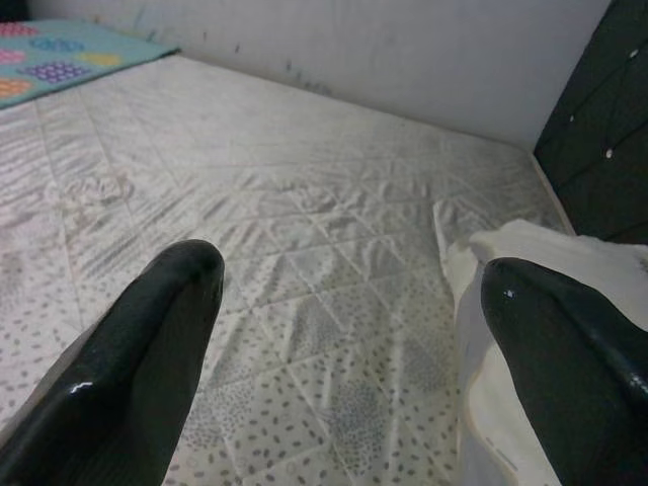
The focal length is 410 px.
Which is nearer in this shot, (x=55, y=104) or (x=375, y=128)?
(x=55, y=104)

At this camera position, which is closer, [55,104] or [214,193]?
[214,193]

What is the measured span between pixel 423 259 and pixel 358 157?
1.245 ft

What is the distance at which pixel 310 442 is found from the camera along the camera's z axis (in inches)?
16.65

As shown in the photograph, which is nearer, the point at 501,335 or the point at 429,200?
the point at 501,335

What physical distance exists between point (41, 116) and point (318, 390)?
2.736 ft

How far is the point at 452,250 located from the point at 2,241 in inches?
26.19

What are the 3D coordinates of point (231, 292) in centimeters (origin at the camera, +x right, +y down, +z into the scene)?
(-13.3, 6.8, 56.9)

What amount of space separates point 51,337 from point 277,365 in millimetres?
255

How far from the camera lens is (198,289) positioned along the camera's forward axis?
0.279ft

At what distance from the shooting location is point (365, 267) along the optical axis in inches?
26.46

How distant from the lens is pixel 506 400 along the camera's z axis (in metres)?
0.378

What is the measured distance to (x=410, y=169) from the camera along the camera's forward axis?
1.011 metres

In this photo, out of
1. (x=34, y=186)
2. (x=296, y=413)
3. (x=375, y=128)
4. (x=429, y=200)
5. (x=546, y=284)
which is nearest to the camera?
(x=546, y=284)

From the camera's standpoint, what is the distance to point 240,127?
3.337 ft

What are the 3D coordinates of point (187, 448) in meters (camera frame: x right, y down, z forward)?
(-0.134, 0.197, 0.394)

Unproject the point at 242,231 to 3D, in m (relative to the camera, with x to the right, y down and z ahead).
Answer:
(-0.140, -0.019, 0.681)

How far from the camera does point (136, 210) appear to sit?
673 millimetres

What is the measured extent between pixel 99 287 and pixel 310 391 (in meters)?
0.303

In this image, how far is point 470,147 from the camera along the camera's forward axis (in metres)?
1.204

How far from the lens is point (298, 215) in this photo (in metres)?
0.754

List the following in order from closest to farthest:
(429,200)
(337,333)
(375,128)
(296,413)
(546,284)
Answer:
1. (546,284)
2. (296,413)
3. (337,333)
4. (429,200)
5. (375,128)

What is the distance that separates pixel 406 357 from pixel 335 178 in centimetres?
46.7
